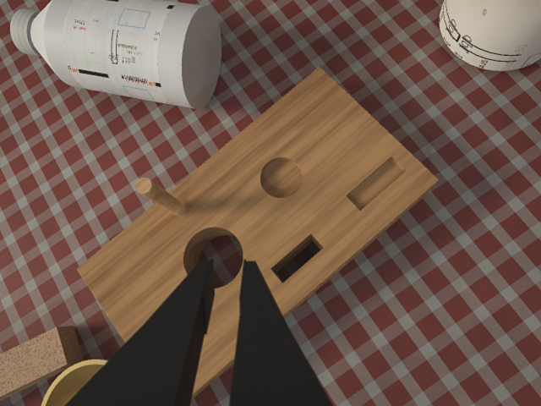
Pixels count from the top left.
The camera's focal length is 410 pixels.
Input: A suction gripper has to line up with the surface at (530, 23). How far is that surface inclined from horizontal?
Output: 90°
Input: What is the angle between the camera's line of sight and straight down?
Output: 16°
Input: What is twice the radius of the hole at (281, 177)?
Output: 25 millimetres
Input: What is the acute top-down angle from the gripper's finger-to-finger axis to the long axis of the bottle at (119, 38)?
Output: 13°
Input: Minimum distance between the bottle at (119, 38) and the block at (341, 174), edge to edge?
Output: 36 millimetres
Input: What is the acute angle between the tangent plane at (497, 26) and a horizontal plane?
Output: 90°
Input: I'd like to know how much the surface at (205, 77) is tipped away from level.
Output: 90°
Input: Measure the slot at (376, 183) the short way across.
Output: 12 millimetres
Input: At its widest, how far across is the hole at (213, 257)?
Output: 35 millimetres
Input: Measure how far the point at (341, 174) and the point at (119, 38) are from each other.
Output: 152 millimetres
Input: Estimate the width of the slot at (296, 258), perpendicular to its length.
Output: 10 millimetres
